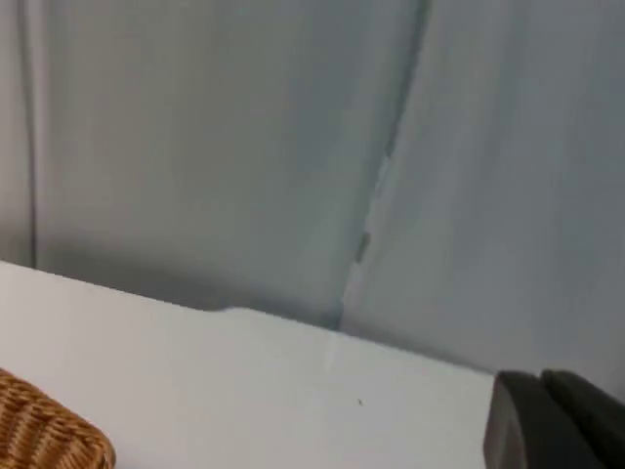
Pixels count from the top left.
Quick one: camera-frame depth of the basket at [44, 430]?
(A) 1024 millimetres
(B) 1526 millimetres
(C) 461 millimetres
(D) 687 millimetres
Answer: C
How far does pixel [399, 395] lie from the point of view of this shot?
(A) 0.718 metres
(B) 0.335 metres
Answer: A
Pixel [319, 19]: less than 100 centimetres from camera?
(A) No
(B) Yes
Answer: B
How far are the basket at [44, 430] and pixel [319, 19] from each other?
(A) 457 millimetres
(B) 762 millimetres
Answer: A
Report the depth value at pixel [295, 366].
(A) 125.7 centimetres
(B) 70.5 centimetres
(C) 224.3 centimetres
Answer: B
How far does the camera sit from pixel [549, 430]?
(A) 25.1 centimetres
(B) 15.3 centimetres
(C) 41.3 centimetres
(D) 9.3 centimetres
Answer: D
